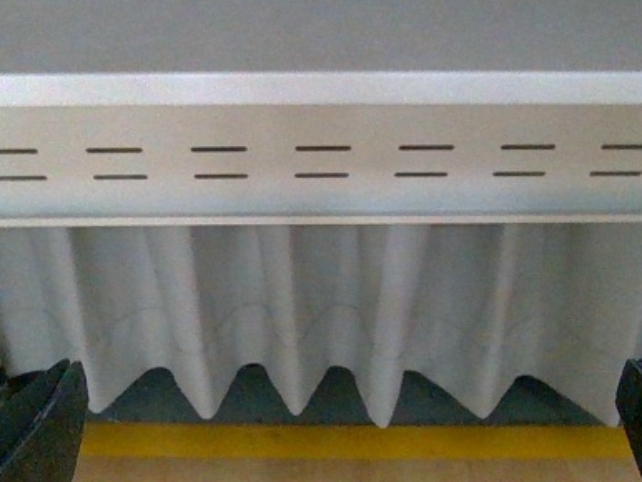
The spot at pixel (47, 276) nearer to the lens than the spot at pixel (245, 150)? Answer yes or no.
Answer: no
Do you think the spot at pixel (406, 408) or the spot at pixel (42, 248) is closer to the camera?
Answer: spot at pixel (42, 248)
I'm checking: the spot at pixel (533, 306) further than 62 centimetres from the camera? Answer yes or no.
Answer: yes
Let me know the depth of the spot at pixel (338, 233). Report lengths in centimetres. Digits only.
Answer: 72.7
